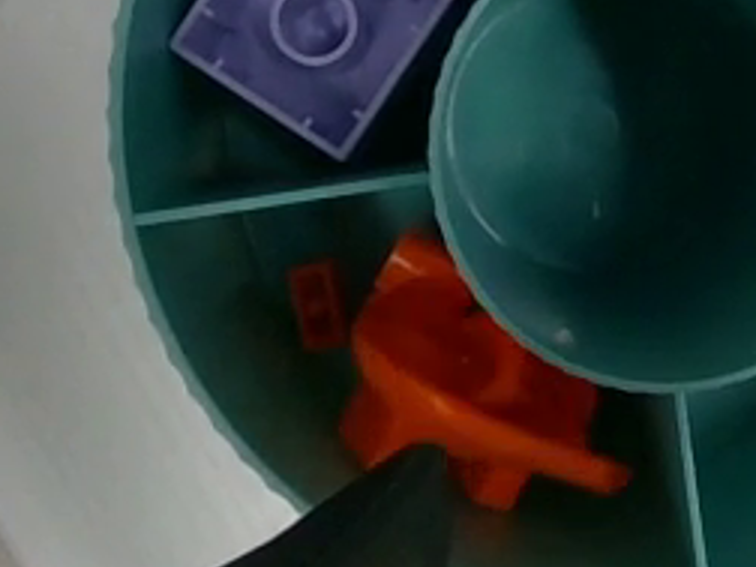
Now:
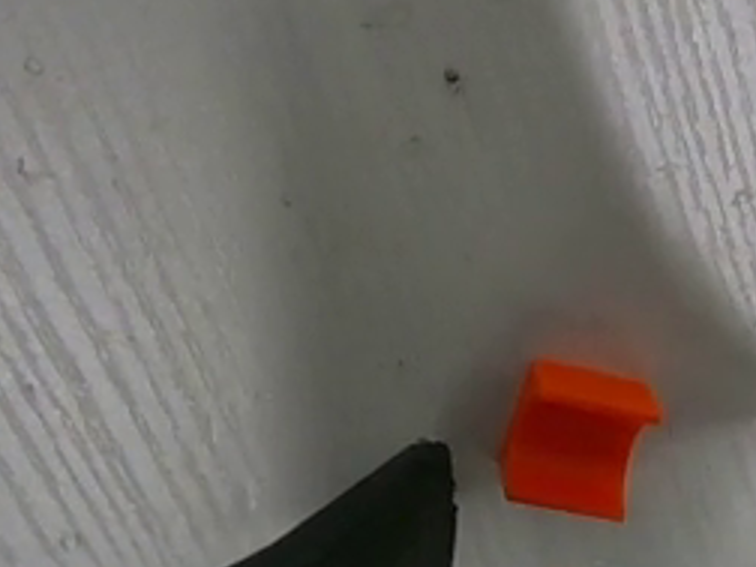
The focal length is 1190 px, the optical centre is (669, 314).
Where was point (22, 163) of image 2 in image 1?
out of view
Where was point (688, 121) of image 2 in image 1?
out of view
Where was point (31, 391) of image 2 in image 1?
out of view
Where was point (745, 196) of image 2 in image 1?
out of view
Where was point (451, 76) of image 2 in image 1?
out of view
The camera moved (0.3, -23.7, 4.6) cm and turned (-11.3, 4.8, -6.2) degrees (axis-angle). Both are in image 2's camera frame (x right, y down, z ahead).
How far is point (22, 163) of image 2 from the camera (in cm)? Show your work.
Match in image 1: out of view, so can't triangulate
Estimated depth: about 12.5 cm
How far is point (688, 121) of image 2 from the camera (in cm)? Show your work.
Match in image 1: out of view, so can't triangulate
Estimated depth: about 14.1 cm
